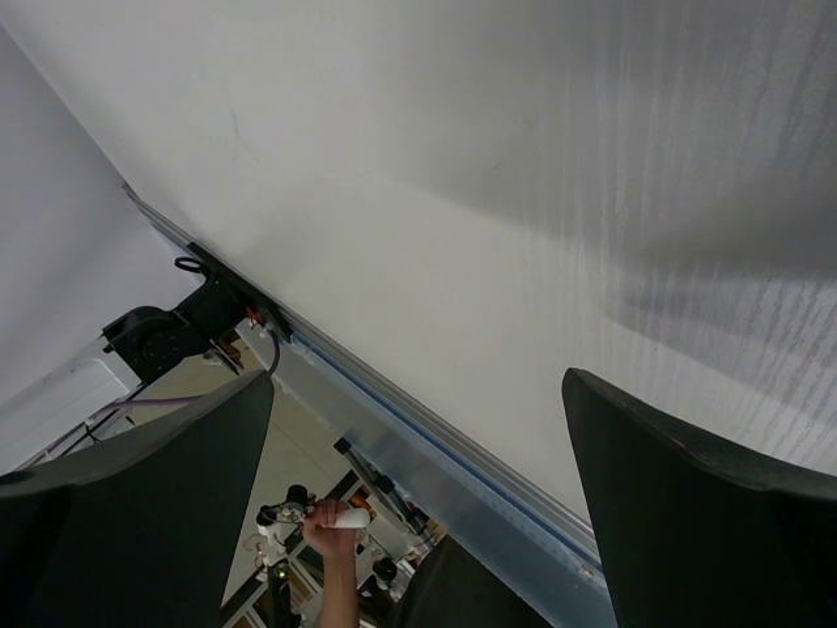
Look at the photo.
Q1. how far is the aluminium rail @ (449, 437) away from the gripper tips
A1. roughly 280 mm

